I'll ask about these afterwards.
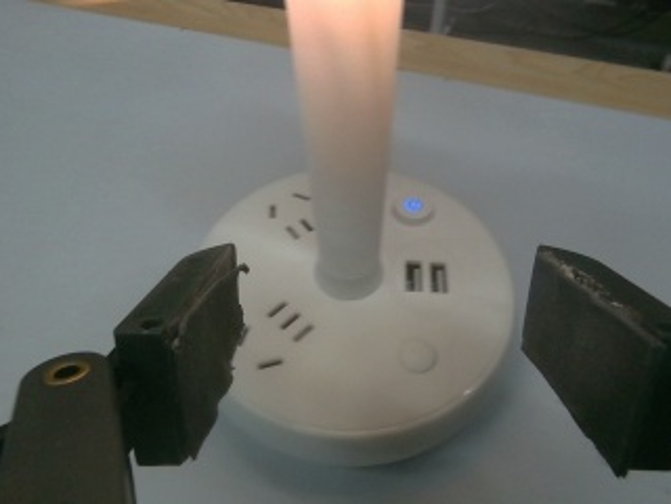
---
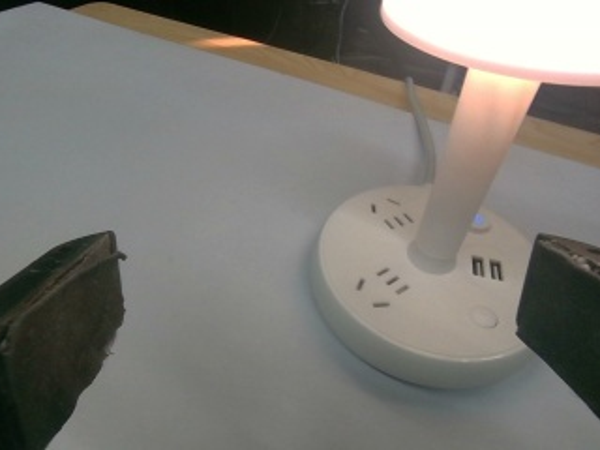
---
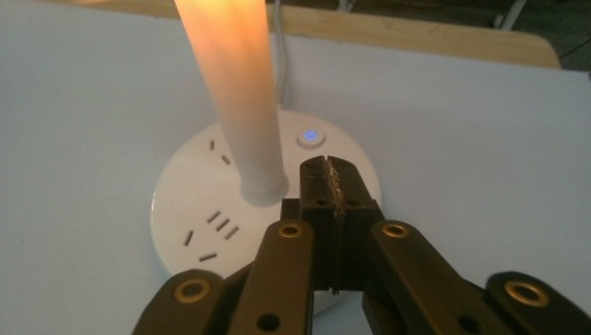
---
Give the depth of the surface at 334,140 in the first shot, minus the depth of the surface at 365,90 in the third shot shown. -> -13.5 cm
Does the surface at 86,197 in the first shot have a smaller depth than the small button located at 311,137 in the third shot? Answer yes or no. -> no
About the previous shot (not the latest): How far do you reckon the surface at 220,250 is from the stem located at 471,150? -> around 14.8 cm
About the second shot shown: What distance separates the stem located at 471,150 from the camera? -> around 15.4 cm
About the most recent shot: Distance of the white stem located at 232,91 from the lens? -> around 9.1 cm
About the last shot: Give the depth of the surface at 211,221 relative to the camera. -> around 14.1 cm
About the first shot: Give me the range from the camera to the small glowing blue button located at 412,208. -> around 17.7 cm
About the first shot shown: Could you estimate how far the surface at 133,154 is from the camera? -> around 25.0 cm
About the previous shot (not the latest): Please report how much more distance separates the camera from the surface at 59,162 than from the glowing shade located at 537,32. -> around 17.6 cm
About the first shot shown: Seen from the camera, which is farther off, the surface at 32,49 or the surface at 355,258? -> the surface at 32,49
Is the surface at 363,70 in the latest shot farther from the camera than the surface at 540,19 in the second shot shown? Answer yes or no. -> yes
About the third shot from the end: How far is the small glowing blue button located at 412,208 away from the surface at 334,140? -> around 7.9 cm
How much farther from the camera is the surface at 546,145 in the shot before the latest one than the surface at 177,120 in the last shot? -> 14.7 cm
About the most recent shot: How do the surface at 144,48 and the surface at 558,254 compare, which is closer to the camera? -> the surface at 558,254
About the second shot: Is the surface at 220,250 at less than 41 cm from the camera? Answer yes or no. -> yes
